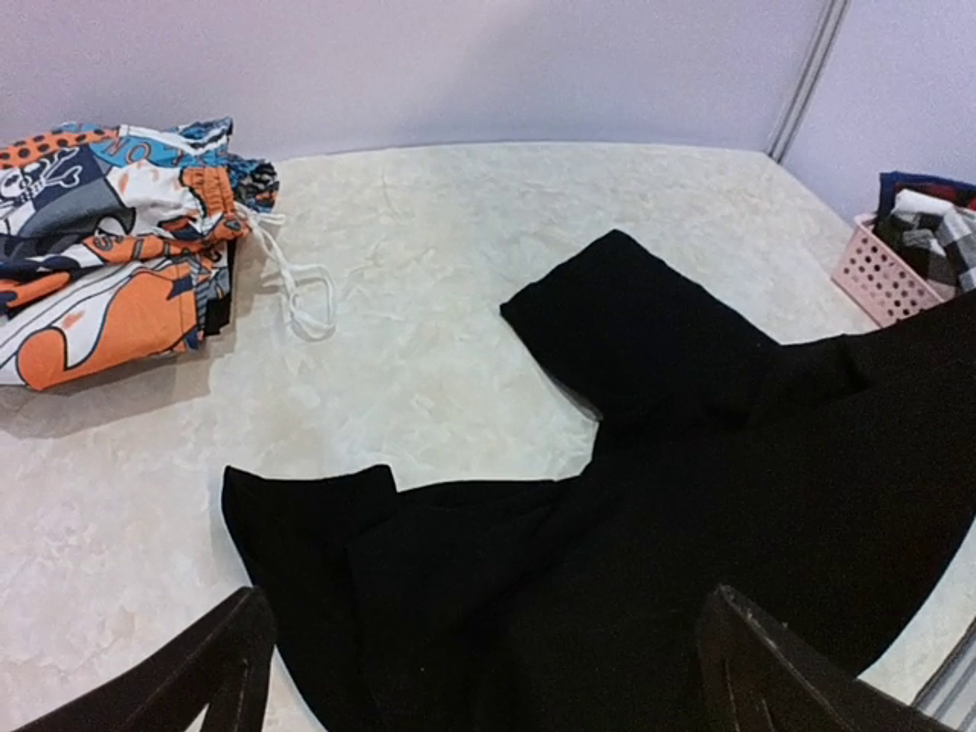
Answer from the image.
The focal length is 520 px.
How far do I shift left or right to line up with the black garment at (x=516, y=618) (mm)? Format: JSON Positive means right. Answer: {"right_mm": 15}
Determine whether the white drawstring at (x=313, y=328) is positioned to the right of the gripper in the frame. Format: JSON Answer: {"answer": false}
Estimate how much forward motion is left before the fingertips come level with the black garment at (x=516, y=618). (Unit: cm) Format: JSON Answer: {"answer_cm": 9.5}
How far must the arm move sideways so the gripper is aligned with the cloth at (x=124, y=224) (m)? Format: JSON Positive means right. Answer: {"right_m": -0.248}
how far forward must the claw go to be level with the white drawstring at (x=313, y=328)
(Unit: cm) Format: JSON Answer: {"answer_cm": 28.2}
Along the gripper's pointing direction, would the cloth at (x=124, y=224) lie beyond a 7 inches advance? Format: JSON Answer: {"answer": true}
